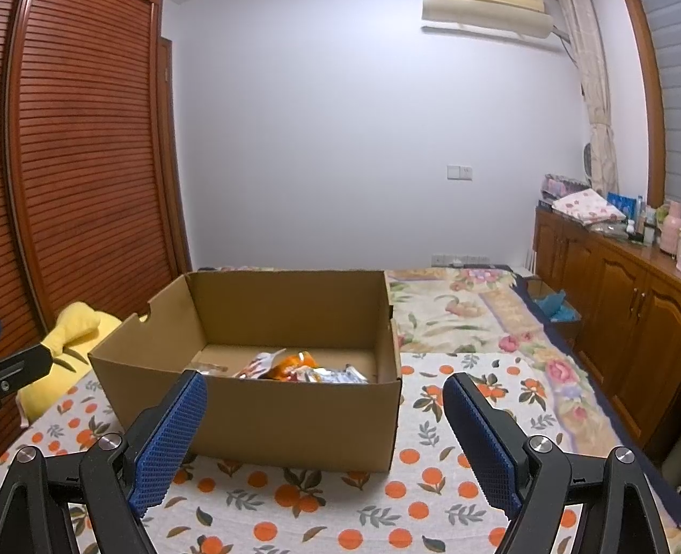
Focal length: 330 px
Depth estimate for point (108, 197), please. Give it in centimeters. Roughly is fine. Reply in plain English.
The depth of point (108, 197) is 90 centimeters.
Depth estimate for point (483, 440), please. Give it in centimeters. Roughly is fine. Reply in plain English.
The depth of point (483, 440) is 7 centimeters.
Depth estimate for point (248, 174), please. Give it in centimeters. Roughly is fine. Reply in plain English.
The depth of point (248, 174) is 211 centimeters.
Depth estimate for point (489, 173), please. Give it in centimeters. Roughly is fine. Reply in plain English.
The depth of point (489, 173) is 195 centimeters.
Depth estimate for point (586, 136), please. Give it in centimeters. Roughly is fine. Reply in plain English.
The depth of point (586, 136) is 171 centimeters.
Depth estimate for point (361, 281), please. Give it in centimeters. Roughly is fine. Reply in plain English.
The depth of point (361, 281) is 45 centimeters.
